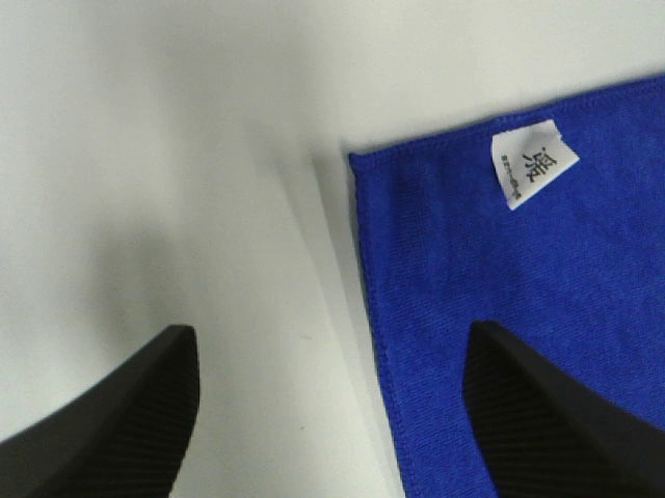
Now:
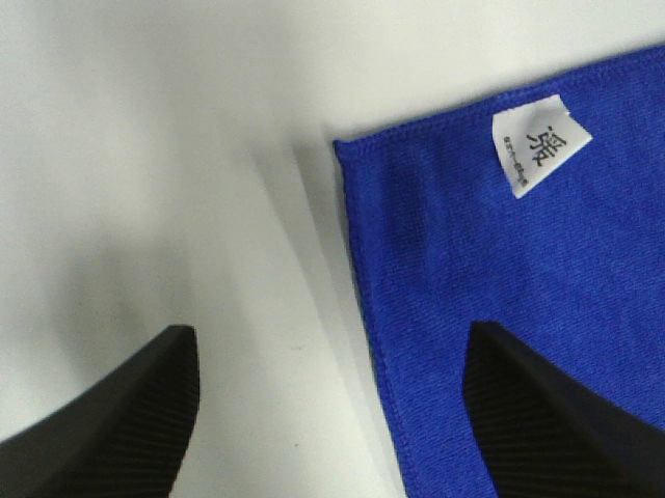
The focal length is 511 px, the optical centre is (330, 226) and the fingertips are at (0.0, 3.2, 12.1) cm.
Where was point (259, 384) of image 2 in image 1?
[269, 370]
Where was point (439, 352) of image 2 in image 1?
[436, 347]
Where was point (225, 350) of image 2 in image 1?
[240, 336]
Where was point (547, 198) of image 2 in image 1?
[540, 212]
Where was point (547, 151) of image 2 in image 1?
[539, 169]
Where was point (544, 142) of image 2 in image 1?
[537, 161]
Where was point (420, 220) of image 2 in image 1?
[423, 227]
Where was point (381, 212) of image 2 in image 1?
[389, 218]
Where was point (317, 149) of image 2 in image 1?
[334, 160]
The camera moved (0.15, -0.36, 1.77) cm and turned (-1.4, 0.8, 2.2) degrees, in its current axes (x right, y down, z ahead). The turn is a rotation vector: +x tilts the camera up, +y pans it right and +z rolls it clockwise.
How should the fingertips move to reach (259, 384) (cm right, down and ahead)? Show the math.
Match in image 1: (269, 370)
Lens distortion: small
With the camera's turn undone = (269, 370) rotated by (1.4, -0.8, -2.2) degrees = (267, 359)
Shift in y = 359 - 384 = -25 px
Pixels from centre = 359 - 226 = 133 px
Depth = (focal length * move down - pixels from centre * move ahead) / shift = (511 * (-0.36) - 133 * 1.77) / (-25) = (-183.96 - 235.41) / (-25) = -419.37 / (-25) = 16.8 cm
Right of the camera = (x - centre x) * depth / focal length = (259 - 330) * 16.8 / 511 = -2.3 cm
Down from the camera = (y - centre y) * depth / focal length = (384 - 226) * 16.8 / 511 = 5.2 cm
Offset = (right, down, depth) - fingertips = (-2.3, 5.2, 16.8) - (0.0, 3.2, 12.1) = (-2.3, 2.0, 4.7) cm
If I closed now, would that point be between the fingertips? no
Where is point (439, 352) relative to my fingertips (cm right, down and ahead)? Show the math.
Match in image 1: (436, 347)
Lens distortion: small
With the camera's turn undone = (436, 347) rotated by (1.4, -0.8, -2.2) degrees = (432, 330)
Shift in y = 330 - 352 = -22 px
Pixels from centre = 330 - 226 = 104 px
Depth = (focal length * move down - pixels from centre * move ahead) / shift = (511 * (-0.36) - 104 * 1.77) / (-22) = (-183.96 - 184.08) / (-22) = -368.04 / (-22) = 16.7 cm
Right of the camera = (x - centre x) * depth / focal length = (439 - 330) * 16.7 / 511 = 3.6 cm
Down from the camera = (y - centre y) * depth / focal length = (352 - 226) * 16.7 / 511 = 4.1 cm
Offset = (right, down, depth) - fingertips = (3.6, 4.1, 16.7) - (0.0, 3.2, 12.1) = (3.6, 0.9, 4.6) cm
If I closed now, would that point be between the fingertips? no
